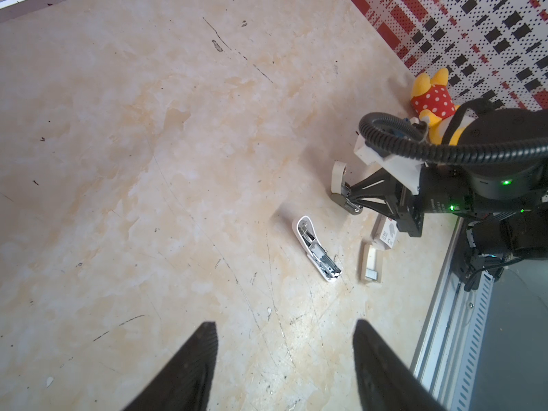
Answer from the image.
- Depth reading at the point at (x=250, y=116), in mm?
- 371 mm.
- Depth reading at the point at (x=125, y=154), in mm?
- 298 mm.
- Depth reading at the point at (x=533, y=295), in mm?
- 511 mm.
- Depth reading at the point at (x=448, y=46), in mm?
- 533 mm.
